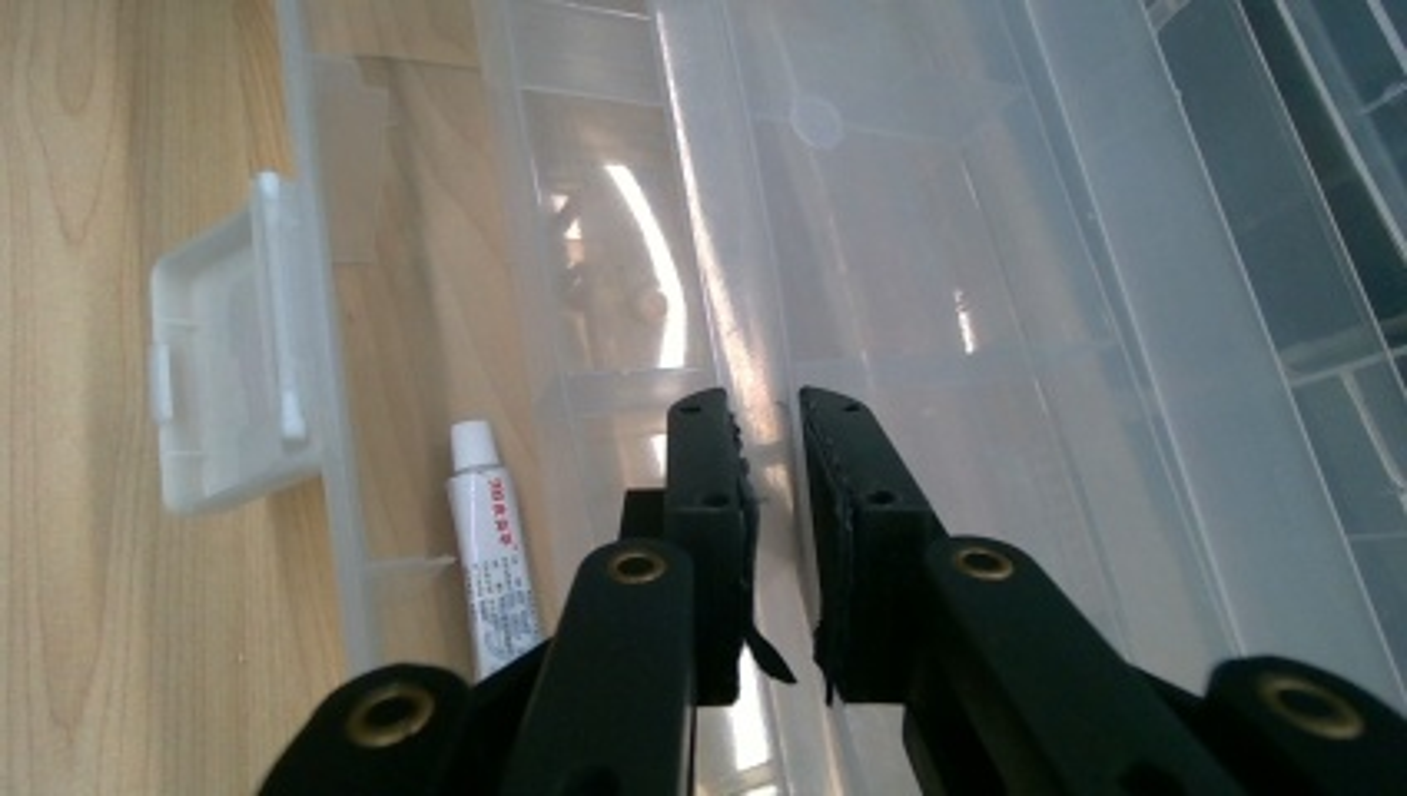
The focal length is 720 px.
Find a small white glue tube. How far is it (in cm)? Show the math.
Position in the image: (506, 628)
Opposite edges: (464, 551), (523, 543)
Size in the image = √((523 − 464)² + (551 − 543)²) = 60 px
Real size ≈ 1.8 cm
Depth = focal length × real size ÷ size in the image = 720 × 1.8 ÷ 60 = 21.6 cm
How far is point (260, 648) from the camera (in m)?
0.21
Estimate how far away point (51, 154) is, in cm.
22.9
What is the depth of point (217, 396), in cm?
17.5
